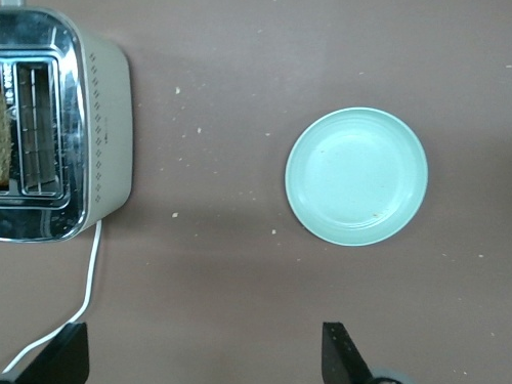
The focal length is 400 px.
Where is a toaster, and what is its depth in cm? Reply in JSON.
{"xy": [62, 78], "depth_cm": 40.2}
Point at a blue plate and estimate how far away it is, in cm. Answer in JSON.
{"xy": [356, 171], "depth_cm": 57.4}
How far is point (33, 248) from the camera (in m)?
0.62
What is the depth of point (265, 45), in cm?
56.2
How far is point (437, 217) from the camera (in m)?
0.59
